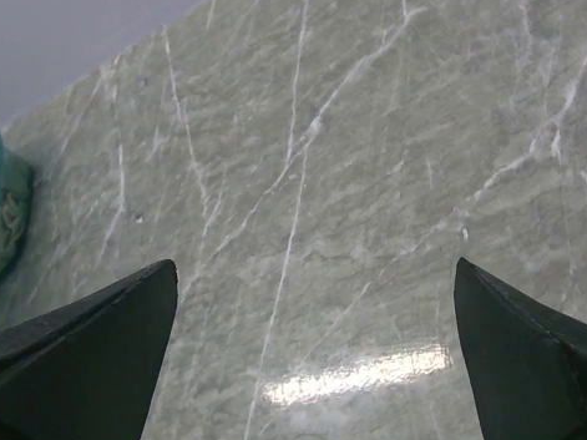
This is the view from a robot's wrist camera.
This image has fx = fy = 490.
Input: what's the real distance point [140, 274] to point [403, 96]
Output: 34.6 centimeters
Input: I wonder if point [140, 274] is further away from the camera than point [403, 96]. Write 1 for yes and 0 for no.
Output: 0
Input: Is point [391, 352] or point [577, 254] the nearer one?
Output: point [577, 254]
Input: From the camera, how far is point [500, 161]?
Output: 35.8 centimeters
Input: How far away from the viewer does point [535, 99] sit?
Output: 35.9 centimeters
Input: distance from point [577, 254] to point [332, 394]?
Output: 20.2 centimeters
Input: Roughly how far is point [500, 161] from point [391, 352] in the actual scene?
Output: 16.5 centimeters
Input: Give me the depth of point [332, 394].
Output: 37.2 centimeters
